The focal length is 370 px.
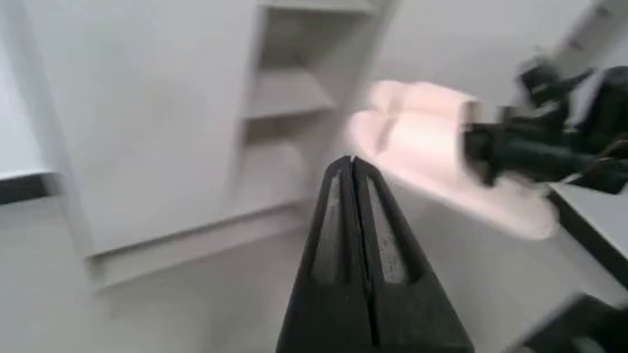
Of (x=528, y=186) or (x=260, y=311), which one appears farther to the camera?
(x=260, y=311)

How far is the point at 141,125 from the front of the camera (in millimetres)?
531

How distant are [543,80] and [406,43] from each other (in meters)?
0.387

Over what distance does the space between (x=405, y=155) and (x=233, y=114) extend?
0.362m

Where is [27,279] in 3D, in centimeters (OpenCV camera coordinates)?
(-63.8, 23.0, 81.2)

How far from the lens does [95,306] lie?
0.810m

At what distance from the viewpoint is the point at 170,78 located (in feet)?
1.672

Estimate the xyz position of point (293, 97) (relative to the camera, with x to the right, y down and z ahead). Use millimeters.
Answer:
(-41, -150, 705)

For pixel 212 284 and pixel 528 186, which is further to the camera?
pixel 212 284

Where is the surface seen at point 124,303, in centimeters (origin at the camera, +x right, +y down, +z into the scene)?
(-43.5, 29.1, 83.4)

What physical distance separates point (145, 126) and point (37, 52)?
162 millimetres

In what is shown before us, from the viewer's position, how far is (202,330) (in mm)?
867

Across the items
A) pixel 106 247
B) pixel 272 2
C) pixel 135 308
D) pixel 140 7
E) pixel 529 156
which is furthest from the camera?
pixel 135 308

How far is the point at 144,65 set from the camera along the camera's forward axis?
1.566 ft

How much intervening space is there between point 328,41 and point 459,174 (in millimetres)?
466

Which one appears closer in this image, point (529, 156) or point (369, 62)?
point (529, 156)

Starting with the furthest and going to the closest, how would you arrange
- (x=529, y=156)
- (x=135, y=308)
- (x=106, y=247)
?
1. (x=135, y=308)
2. (x=106, y=247)
3. (x=529, y=156)

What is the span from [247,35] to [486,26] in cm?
41.1

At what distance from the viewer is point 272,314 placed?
37.33 inches

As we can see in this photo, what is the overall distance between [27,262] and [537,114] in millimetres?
1024

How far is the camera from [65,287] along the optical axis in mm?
829

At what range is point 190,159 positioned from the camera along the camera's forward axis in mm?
634

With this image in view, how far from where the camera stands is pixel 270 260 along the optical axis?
3.437 feet
